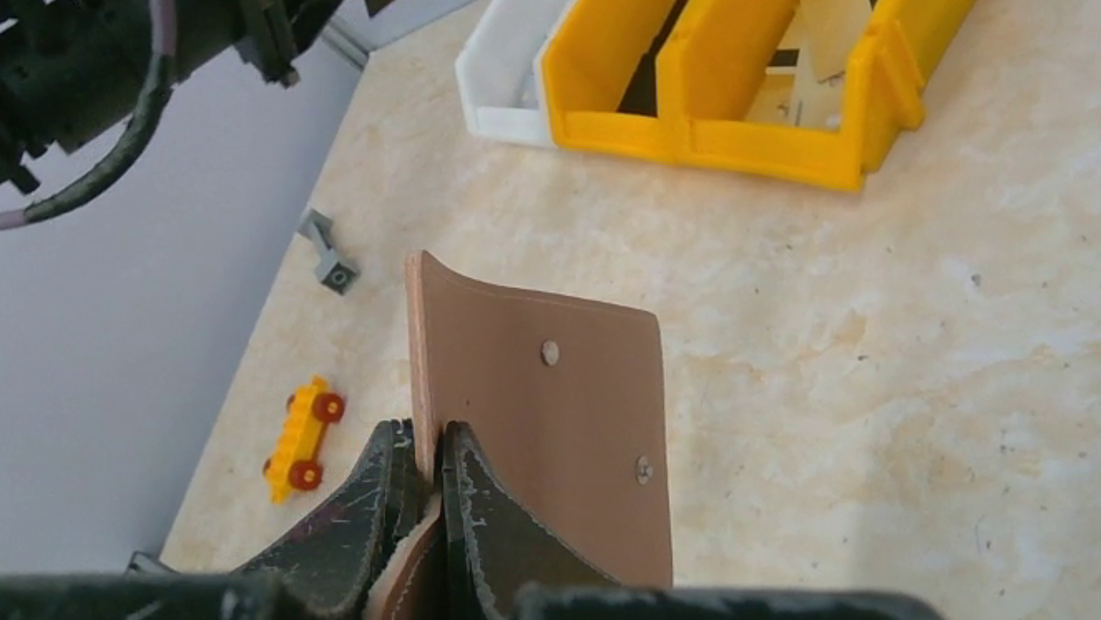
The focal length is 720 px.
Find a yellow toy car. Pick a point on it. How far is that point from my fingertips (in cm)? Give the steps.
Where the fingertips would meet: at (429, 435), depth ≈ 14.9 cm
Yellow toy car: at (294, 471), depth ≈ 63.0 cm
Forward = object depth − fingertip depth = 63.0 − 14.9 = 48.1 cm
Right of the fingertips ≈ -13.1 cm
Down from the fingertips ≈ 9.8 cm
Straight-line distance = √(forward² + right² + down²) = √(48.1² + (-13.1)² + 9.8²) = 50.8 cm
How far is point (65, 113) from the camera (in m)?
0.32
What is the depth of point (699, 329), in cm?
43.0
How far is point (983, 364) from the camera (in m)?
0.32
